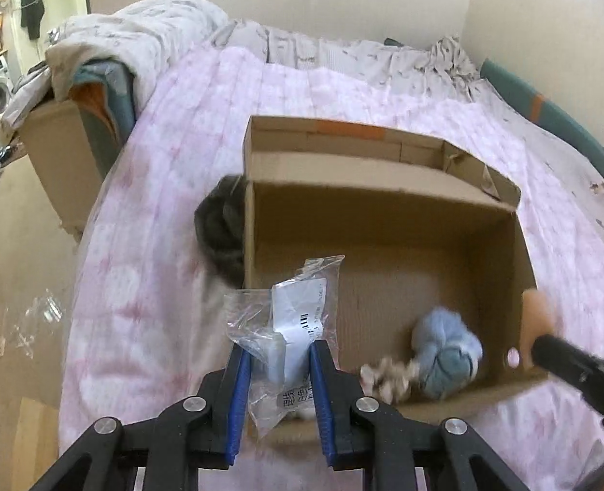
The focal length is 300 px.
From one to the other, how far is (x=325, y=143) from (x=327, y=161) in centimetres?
7.6

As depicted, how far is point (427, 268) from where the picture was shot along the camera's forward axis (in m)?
0.33

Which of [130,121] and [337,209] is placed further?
[130,121]

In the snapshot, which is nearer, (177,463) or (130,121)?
(177,463)

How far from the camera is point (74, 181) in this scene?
0.67 metres

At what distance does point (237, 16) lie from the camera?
1.18 metres

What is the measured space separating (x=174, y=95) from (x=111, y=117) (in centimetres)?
14.1

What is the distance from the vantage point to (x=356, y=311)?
29.7cm

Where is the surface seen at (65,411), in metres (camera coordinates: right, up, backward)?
(-0.252, -0.175, -0.205)

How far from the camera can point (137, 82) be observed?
1.260 ft

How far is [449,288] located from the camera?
32.7 cm

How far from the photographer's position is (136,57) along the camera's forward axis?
35.7 cm

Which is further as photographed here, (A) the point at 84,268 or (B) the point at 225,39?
(B) the point at 225,39

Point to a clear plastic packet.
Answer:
(291, 327)

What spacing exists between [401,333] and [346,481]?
0.16 metres

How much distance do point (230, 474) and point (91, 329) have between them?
21.7cm

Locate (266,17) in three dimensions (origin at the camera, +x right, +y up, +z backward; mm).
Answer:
(-152, 1196, -1207)

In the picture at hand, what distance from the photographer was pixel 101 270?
0.30 m
